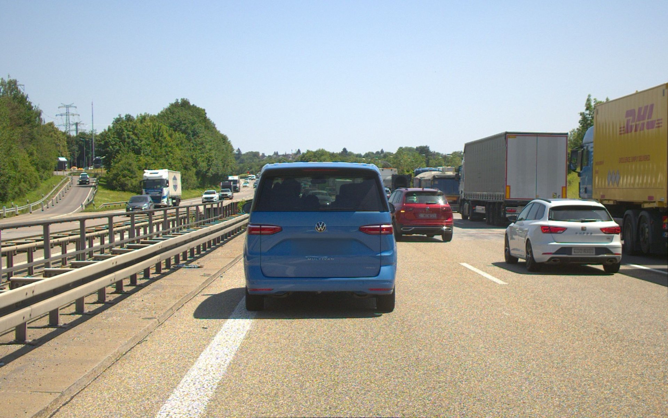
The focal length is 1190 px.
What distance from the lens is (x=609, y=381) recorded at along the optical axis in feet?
32.1

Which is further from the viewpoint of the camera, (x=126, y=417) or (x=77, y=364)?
(x=77, y=364)

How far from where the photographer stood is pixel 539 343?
12178 millimetres

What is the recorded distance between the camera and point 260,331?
13.2 metres

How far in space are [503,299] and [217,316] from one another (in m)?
4.48

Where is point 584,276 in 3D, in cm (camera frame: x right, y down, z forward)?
(460, 130, 2171)

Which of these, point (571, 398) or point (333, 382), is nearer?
point (571, 398)

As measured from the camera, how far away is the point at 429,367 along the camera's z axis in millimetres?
10515

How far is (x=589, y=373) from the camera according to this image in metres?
10.2

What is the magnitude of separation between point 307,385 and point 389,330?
385cm

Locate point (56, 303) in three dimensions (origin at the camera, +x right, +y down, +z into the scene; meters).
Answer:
(-2.45, 0.87, 10.63)

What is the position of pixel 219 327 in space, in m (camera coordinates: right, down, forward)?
(-1.27, 1.38, 13.47)

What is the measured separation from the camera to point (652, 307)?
1625 centimetres

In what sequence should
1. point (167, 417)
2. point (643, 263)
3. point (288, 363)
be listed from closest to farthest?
point (167, 417) → point (288, 363) → point (643, 263)

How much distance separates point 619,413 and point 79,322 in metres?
6.79

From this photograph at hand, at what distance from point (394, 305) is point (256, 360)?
3.91 metres

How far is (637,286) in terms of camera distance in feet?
64.7

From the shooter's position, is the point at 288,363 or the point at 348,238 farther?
the point at 348,238

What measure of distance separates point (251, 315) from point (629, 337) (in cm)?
460

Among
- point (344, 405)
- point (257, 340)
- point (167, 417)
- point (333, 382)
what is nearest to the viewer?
point (167, 417)

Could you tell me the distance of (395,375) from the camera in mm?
10105

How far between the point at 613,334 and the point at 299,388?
493 cm

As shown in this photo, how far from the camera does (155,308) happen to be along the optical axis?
584 inches
